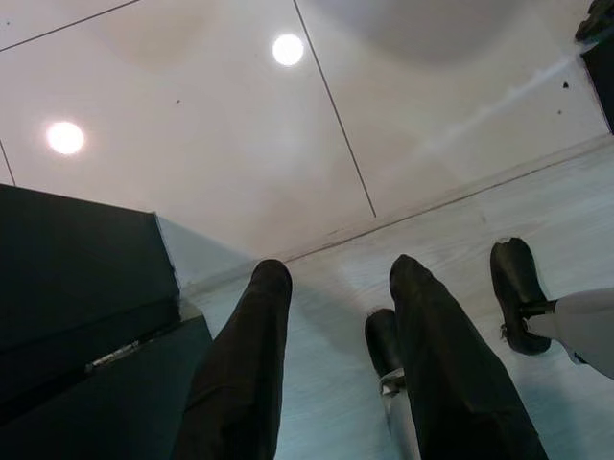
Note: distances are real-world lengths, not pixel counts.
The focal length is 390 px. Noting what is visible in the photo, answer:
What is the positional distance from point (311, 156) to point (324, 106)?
0.291 feet

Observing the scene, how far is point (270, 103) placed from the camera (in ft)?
2.226

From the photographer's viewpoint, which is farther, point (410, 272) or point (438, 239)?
point (438, 239)

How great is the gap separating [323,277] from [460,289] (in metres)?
0.228

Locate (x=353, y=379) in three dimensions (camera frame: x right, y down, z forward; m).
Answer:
(0.072, 0.249, 0.648)

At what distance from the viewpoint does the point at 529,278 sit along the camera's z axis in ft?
2.035

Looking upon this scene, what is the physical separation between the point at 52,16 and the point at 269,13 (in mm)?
411

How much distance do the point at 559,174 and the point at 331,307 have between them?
439 millimetres

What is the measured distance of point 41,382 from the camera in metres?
0.334

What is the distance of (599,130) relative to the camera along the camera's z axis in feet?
2.097

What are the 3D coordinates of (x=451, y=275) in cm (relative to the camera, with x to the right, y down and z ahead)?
(23.2, 7.7, 64.3)

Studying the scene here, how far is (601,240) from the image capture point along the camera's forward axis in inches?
24.78

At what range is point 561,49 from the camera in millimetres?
647

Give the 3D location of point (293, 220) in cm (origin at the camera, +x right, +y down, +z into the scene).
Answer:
(-2.9, -1.4, 67.0)

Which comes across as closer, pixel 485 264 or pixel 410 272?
pixel 410 272

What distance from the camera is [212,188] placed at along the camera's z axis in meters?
0.684

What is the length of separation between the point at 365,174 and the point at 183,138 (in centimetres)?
32.5

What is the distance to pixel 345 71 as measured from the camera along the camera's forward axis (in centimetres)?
66.9

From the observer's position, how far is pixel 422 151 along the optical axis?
658mm

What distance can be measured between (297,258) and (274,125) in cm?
23.3
